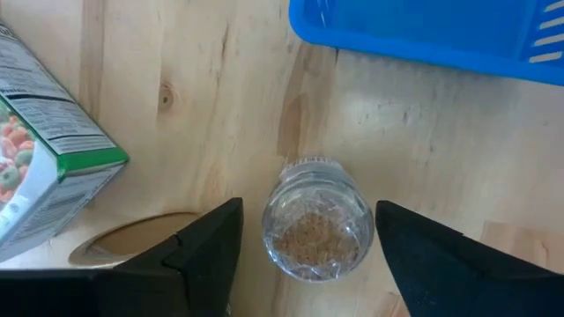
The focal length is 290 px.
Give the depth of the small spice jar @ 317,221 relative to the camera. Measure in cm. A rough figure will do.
approximately 9 centimeters
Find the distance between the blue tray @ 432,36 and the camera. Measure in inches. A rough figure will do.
approximately 5 inches
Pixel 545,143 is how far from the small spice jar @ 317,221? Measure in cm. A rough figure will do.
approximately 13 centimeters
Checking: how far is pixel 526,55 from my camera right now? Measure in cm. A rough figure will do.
approximately 12 centimeters
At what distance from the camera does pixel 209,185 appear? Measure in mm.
approximately 152 millimeters
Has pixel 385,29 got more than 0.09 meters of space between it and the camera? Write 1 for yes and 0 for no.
1
